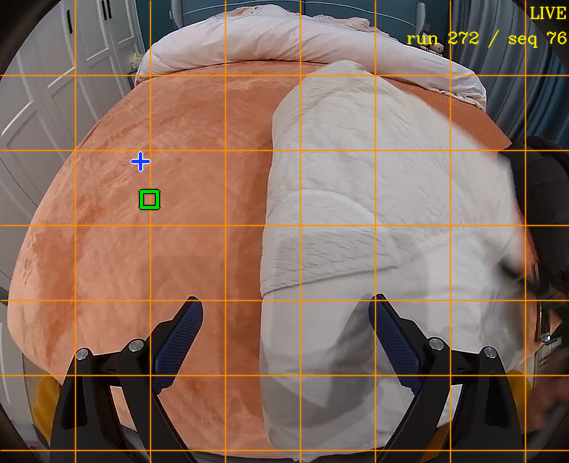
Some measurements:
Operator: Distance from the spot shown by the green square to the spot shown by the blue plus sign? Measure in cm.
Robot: 12.2
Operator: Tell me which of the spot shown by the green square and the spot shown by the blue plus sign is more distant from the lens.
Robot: spot shown by the blue plus sign
